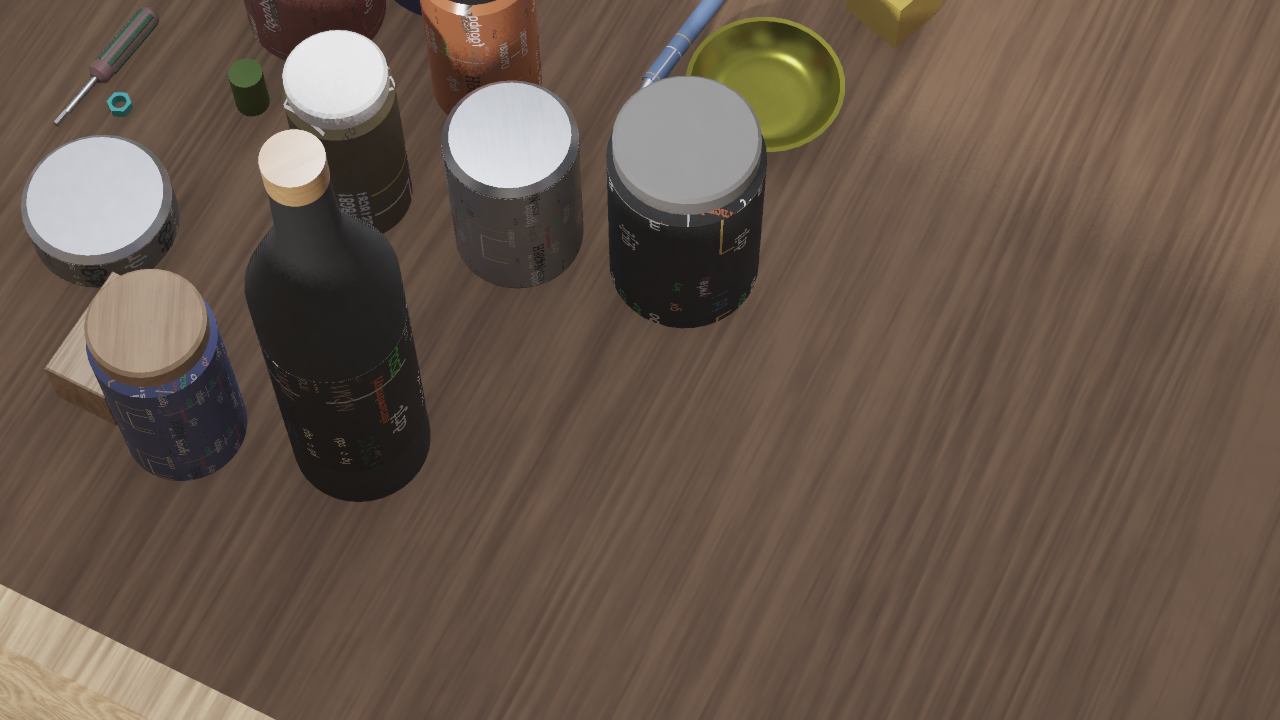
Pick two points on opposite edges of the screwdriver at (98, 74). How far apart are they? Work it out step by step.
Physical size ≈ 9.2 cm
Endpoints: (55, 125), (153, 10)
Apparent size = √((153 − 55)² + (125 − 10)²) = 151 px
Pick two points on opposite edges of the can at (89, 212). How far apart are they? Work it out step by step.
Physical size ≈ 8.4 cm
Endpoints: (29, 235), (170, 183)
Apparent size = √((170 − 29)² + (235 − 183)²) = 150 px
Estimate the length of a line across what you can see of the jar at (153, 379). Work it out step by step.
Physical size ≈ 6.6 cm
Endpoints: (107, 401), (224, 348)
Apparent size = √((224 − 107)² + (401 − 348)²) = 128 px
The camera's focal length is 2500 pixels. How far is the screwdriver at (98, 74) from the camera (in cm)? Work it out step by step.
Distance from the camera = focal length × physical size ÷ apparent size = 2500 × 9.2 ÷ 151 = 152.3 cm
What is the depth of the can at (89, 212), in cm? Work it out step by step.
Distance from the camera = focal length × physical size ÷ apparent size = 2500 × 8.4 ÷ 150 = 140.0 cm
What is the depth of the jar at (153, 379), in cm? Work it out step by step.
Distance from the camera = focal length × physical size ÷ apparent size = 2500 × 6.6 ÷ 128 = 128.9 cm
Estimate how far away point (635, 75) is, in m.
1.488
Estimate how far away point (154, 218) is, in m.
1.406
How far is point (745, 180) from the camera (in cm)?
129.4
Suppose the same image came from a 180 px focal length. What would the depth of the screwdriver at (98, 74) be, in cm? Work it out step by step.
Distance from the camera = focal length × physical size ÷ apparent size = 180 × 9.2 ÷ 151 = 11.0 cm
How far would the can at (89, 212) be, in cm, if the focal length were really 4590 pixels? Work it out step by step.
Distance from the camera = focal length × physical size ÷ apparent size = 4590 × 8.4 ÷ 150 = 257.0 cm
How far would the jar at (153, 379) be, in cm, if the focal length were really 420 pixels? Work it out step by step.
Distance from the camera = focal length × physical size ÷ apparent size = 420 × 6.6 ÷ 128 = 21.7 cm
